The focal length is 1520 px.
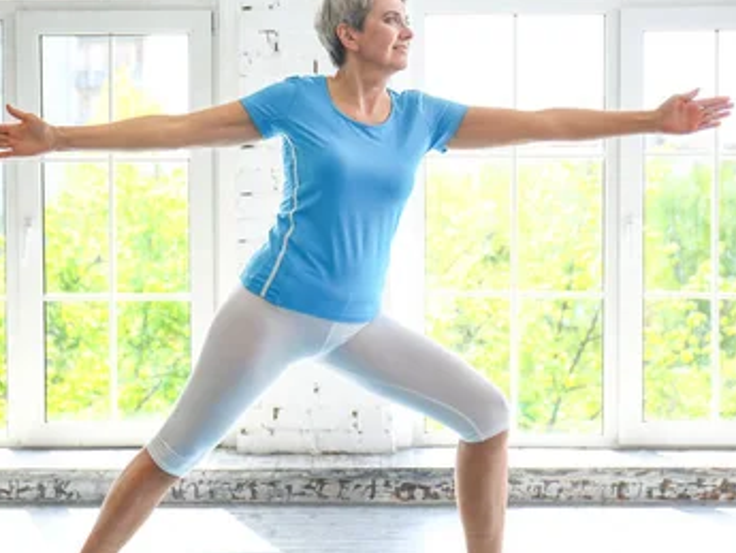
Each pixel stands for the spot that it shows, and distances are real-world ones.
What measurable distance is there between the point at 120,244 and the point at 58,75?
2.03 ft

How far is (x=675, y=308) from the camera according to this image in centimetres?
527

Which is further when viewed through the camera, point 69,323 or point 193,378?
point 69,323

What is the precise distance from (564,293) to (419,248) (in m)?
0.53

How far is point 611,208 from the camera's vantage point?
524cm

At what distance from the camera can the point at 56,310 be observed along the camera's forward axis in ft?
17.3

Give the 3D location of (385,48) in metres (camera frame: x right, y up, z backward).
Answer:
(0.04, 0.49, -3.27)

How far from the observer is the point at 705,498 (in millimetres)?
4902

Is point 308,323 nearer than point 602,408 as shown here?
Yes

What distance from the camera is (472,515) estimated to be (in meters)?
3.42

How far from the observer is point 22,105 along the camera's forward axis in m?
5.23

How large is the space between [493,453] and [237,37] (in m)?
2.24

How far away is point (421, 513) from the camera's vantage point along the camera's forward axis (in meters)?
4.72

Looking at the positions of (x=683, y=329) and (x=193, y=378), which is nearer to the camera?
(x=193, y=378)

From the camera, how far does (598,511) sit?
4.77 m

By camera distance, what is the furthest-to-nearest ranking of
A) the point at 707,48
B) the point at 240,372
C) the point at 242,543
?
the point at 707,48 > the point at 242,543 > the point at 240,372

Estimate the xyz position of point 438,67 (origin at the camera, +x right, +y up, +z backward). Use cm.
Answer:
(24, 72, -525)

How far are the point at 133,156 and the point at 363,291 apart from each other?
2230 mm

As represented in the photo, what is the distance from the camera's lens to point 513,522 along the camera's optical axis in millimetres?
4581

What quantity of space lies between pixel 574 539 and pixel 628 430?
985 millimetres

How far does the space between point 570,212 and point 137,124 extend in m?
2.39

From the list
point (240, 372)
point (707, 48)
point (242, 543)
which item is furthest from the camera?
point (707, 48)

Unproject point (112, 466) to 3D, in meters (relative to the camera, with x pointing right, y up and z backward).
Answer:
(-0.83, -0.62, -4.92)
